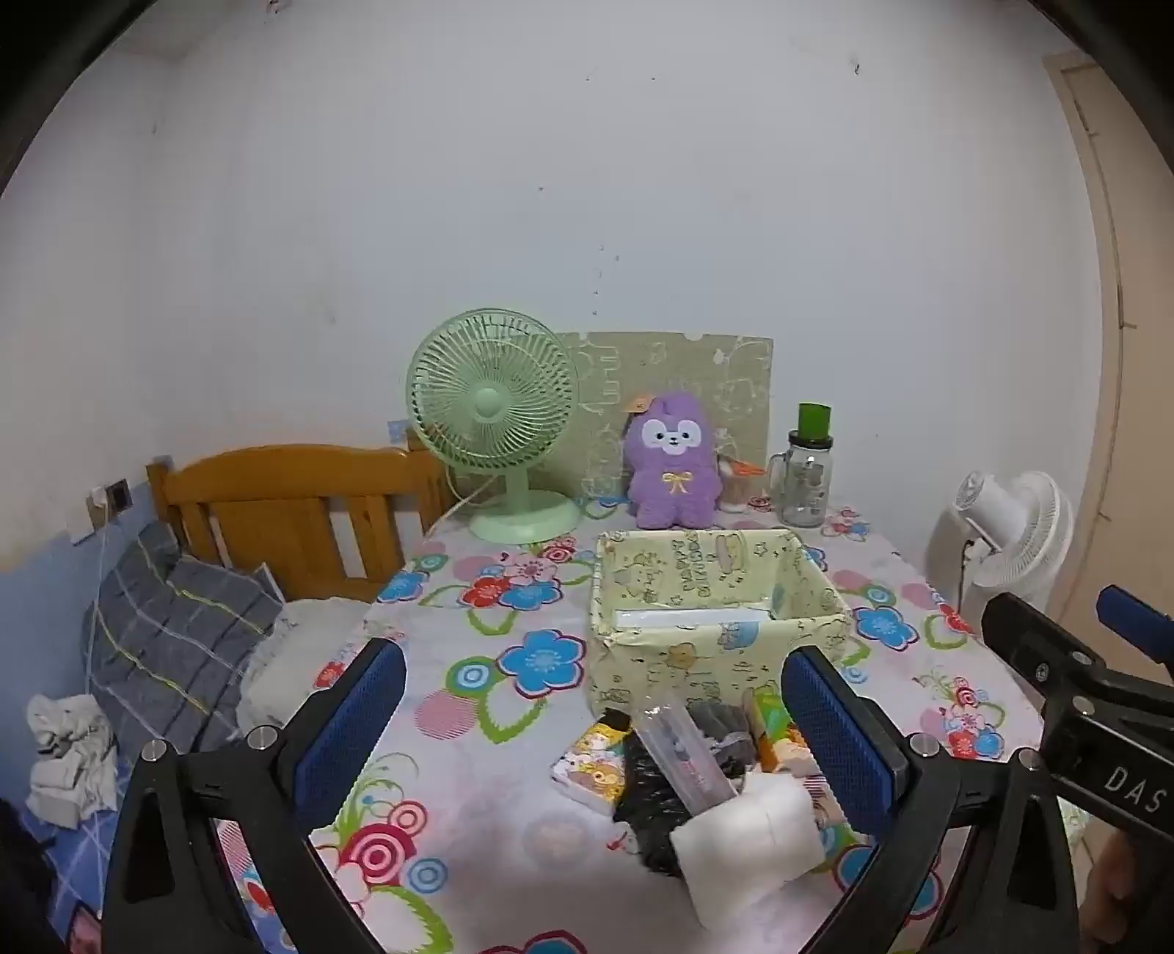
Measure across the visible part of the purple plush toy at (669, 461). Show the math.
Real size ≈ 12.8 cm
Endpoints: (631, 465), (714, 457)
Size in pixels = √((714 − 631)² + (465 − 457)²) = 83 px
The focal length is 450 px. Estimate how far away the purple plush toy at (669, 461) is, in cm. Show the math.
Depth = focal length × real size ÷ size in pixels = 450 × 12.8 ÷ 83 = 69.4 cm
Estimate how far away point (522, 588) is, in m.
0.521
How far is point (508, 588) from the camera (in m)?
0.526
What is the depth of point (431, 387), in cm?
51.8
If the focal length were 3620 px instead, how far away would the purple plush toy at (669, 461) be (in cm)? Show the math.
Depth = focal length × real size ÷ size in pixels = 3620 × 12.8 ÷ 83 = 558.3 cm
